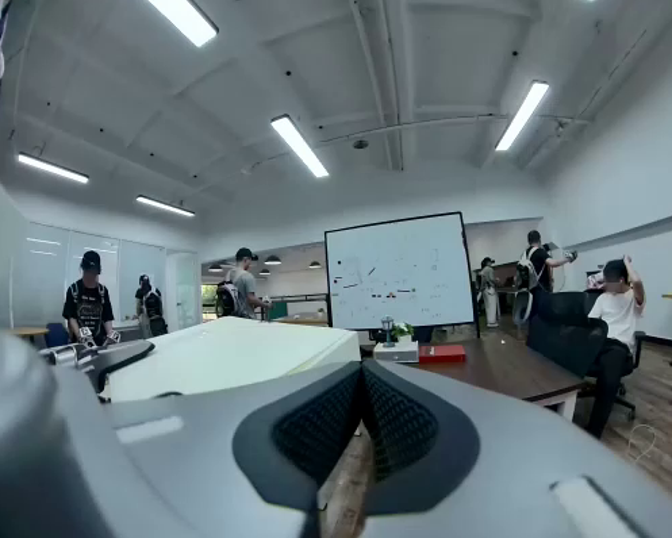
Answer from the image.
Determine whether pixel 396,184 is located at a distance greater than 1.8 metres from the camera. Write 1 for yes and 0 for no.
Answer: 1
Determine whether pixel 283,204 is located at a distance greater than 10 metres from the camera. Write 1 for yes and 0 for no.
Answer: 0
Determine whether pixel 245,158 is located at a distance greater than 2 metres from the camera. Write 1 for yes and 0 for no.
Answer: 1
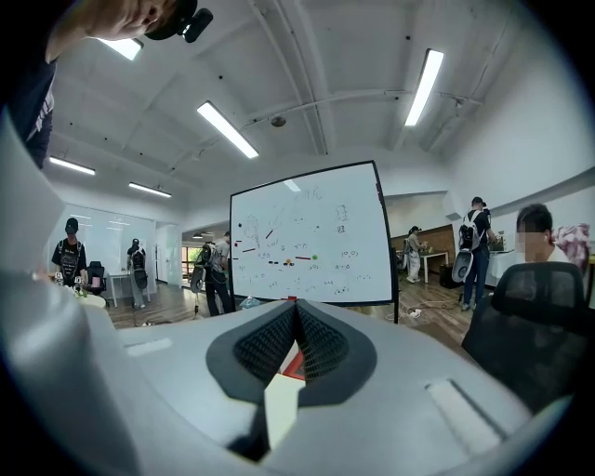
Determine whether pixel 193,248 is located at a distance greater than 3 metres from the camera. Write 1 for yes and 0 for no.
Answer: 1
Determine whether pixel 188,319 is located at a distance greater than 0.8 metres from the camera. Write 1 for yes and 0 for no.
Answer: 1
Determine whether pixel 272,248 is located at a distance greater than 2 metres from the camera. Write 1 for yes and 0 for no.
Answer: 0
